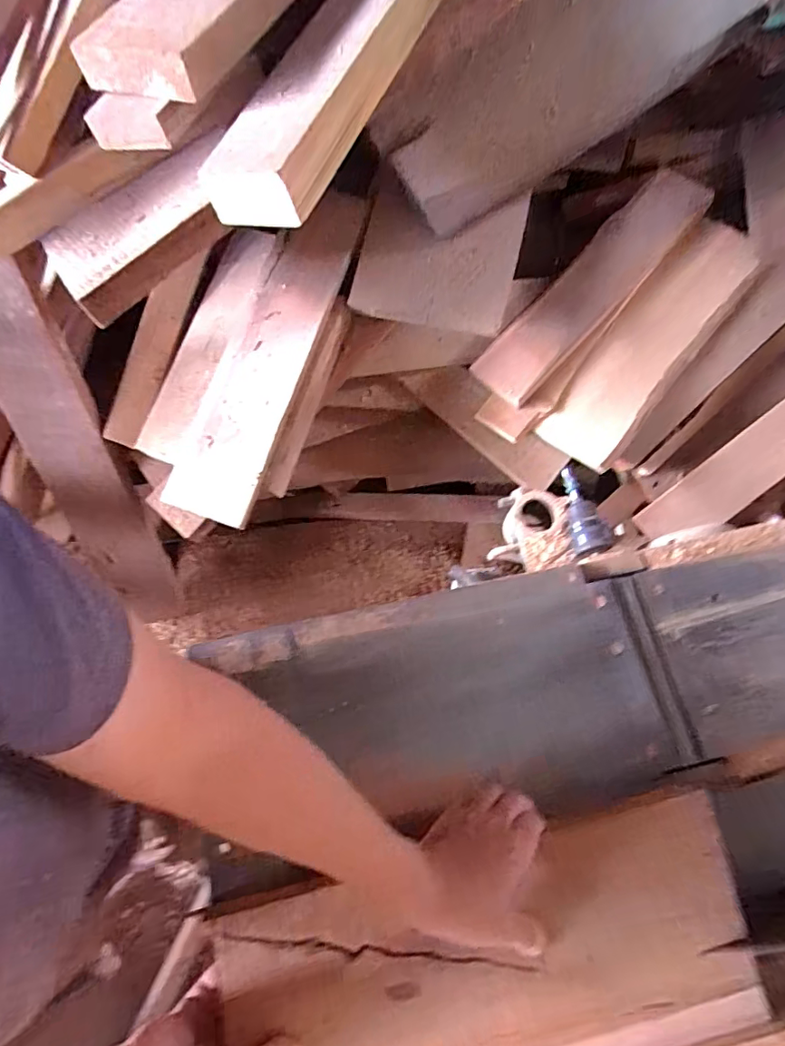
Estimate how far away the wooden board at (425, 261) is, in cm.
94.9
